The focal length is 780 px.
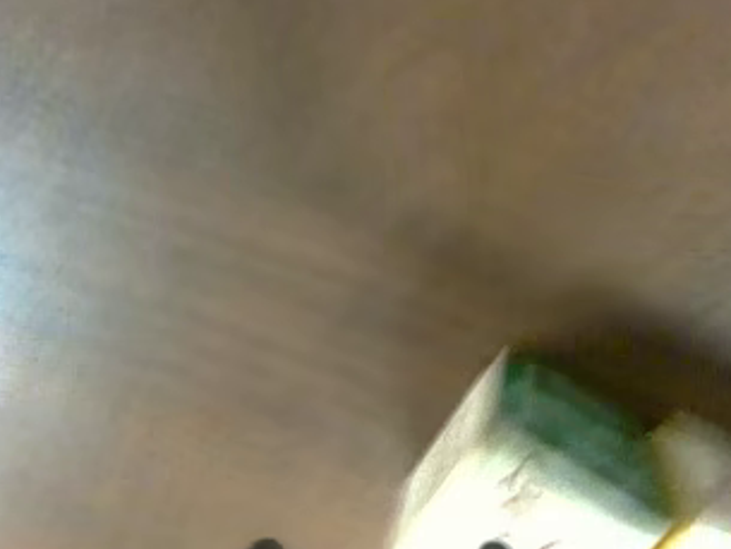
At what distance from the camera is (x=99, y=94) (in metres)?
0.14

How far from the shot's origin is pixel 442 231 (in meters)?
0.13

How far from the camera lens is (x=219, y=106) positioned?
0.13 meters

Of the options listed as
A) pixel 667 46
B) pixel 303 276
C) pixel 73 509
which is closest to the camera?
pixel 667 46

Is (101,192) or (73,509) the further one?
(73,509)

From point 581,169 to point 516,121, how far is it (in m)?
0.01

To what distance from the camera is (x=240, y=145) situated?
13.4 cm

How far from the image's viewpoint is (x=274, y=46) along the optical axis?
0.422ft

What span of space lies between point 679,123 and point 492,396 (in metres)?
0.05

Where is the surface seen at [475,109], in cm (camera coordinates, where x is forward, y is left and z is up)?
(12.5, -1.8, 2.6)

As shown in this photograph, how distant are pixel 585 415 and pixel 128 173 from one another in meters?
0.09

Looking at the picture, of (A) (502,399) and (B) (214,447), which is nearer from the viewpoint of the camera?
(A) (502,399)

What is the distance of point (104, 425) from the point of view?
0.509ft

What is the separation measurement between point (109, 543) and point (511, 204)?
10.9 cm

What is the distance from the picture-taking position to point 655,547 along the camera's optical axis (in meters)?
0.10

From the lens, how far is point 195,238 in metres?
0.14

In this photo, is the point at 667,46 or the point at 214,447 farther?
the point at 214,447

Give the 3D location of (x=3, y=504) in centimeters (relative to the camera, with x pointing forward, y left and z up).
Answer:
(16.5, 7.7, -4.9)

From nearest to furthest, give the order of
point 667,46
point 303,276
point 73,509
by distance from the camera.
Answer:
point 667,46 < point 303,276 < point 73,509

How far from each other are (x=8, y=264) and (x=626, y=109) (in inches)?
4.53

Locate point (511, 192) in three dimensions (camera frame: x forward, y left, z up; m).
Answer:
(0.128, -0.024, 0.013)

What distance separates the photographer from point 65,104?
0.454 feet
